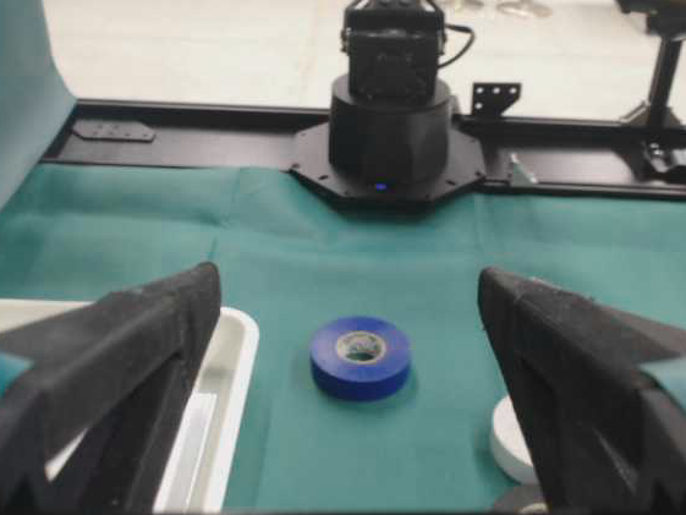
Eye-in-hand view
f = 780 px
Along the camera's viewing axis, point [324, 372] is 555 millimeters out.
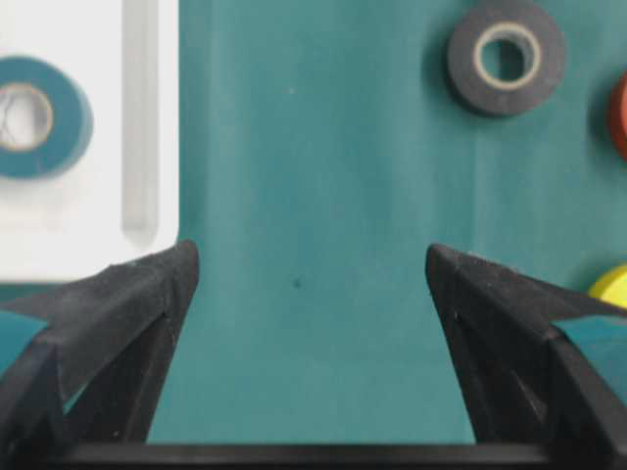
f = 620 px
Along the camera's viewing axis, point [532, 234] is 371 millimeters out.
